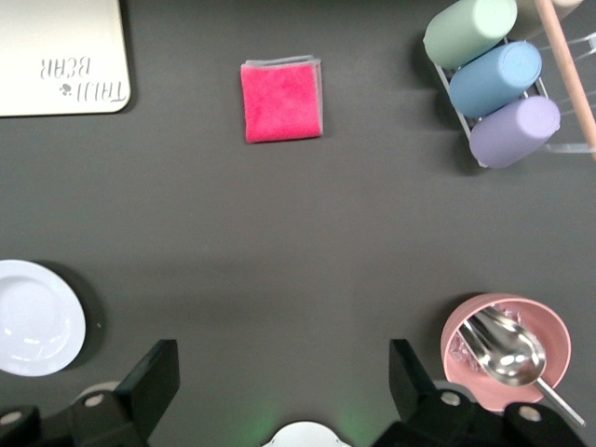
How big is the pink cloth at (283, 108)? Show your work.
True size ≈ 12.0 cm
Edges: (279, 60), (286, 139)
Size in pixels = √((286 − 279)² + (139 − 60)²) = 79 px
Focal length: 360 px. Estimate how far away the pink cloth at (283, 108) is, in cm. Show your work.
Depth = focal length × true size ÷ size in pixels = 360 × 12.0 ÷ 79 = 54.7 cm
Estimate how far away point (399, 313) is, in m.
0.65
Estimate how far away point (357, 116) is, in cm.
57.5
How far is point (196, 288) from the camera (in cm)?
64.3
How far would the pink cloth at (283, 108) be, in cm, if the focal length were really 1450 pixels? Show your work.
Depth = focal length × true size ÷ size in pixels = 1450 × 12.0 ÷ 79 = 220.3 cm
